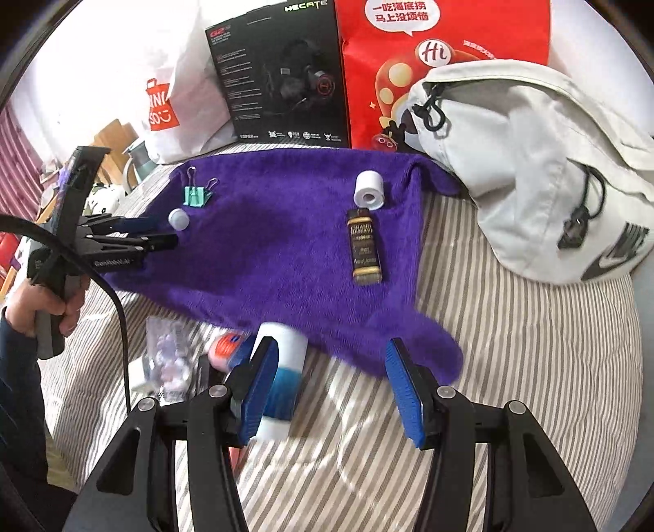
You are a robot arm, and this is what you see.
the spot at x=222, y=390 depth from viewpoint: 7.3 centimeters
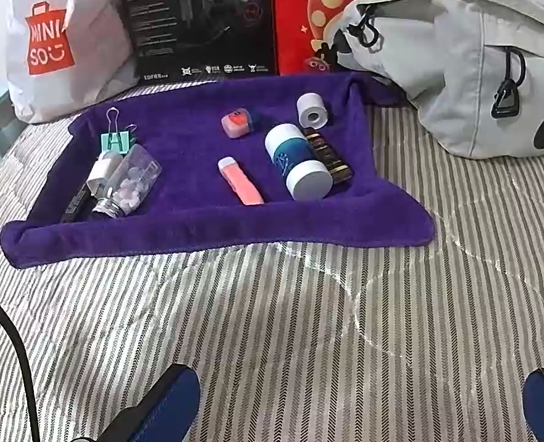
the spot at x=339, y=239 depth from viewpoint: 28.4 centimeters
